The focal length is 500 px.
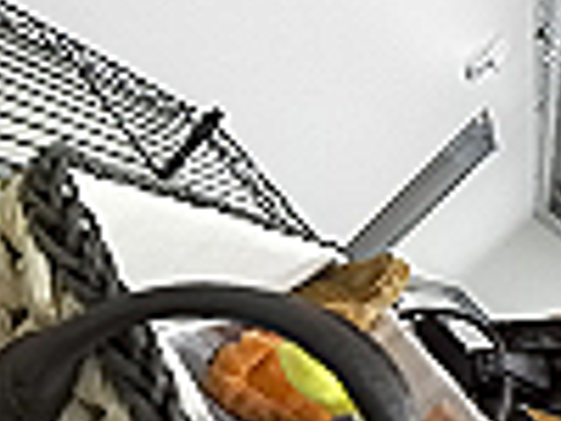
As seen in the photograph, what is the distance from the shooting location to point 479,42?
48.96 inches

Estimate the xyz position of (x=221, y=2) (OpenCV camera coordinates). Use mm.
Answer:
(-82, -287, 701)

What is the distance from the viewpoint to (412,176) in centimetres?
160.7

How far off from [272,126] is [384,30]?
11.21 inches

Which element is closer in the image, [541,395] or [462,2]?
[541,395]

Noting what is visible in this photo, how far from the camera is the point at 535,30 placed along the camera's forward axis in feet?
4.534

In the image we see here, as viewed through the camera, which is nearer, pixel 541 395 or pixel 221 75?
pixel 541 395

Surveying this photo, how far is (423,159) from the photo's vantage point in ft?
5.101

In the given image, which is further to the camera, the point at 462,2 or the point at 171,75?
the point at 462,2

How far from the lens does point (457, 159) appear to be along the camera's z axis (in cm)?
171.8

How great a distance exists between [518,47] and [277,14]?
908 mm

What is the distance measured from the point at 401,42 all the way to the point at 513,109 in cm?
85.9

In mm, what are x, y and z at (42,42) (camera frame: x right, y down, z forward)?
(-280, -197, 588)

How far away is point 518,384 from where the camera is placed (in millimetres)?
511

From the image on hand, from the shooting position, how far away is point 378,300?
20.08 inches

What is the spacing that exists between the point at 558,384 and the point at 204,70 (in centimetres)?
61.7

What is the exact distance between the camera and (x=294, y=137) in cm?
104.9

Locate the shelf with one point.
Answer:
[19,98]
